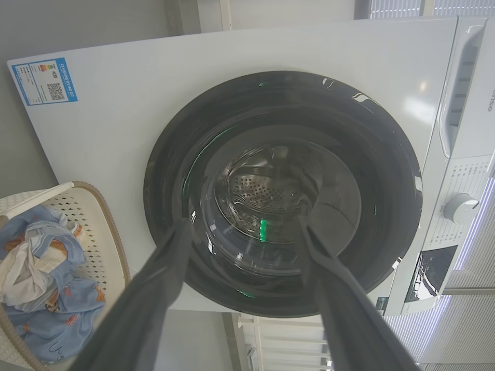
the knob grasp width: 0.05m
